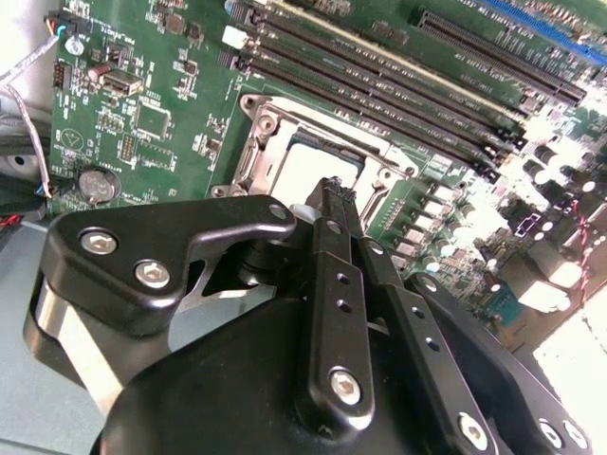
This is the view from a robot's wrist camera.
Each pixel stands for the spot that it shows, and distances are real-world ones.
The distance separating pixel column 103, row 60 and pixel column 489, row 355 is roughly 20.2 cm.
The distance from the camera to pixel column 29, row 282 comes out to 19.9 cm.
From where the picture was taken, pixel column 522, row 314 is about 24.4 cm away.
Pixel column 420, row 90 is at a depth of 18.3 cm.
Looking at pixel column 489, row 355 and pixel column 103, row 60, the one further back is pixel column 103, row 60.
Between pixel column 414, row 313 and pixel column 431, row 50, the more distant from the lens is pixel column 431, row 50.
